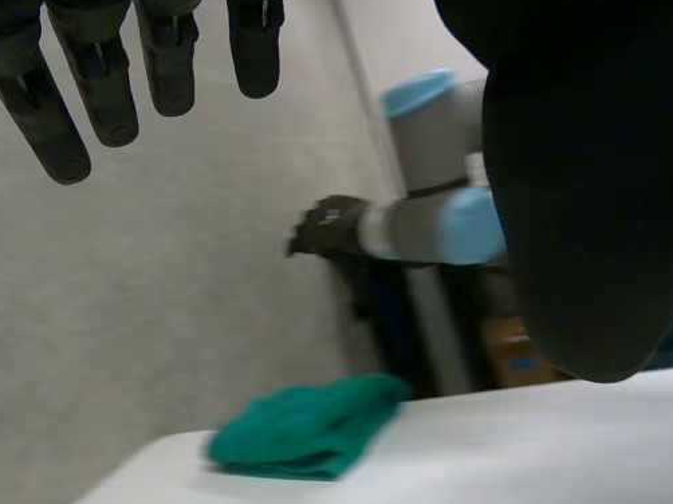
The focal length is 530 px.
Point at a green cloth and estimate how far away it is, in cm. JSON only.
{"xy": [306, 430], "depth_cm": 57.5}
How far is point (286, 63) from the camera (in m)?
1.82
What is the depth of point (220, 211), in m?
1.27
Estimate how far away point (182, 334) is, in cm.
105.6
